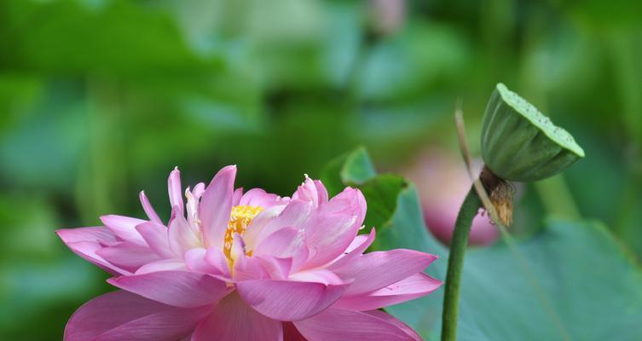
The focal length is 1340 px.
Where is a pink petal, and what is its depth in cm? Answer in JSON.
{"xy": [175, 287], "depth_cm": 87.3}
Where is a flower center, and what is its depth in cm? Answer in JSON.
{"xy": [239, 223], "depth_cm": 100.5}
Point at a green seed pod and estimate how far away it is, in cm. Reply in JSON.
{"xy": [523, 140], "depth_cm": 88.8}
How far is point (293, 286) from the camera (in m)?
0.858
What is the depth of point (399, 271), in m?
0.899
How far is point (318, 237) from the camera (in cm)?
91.8
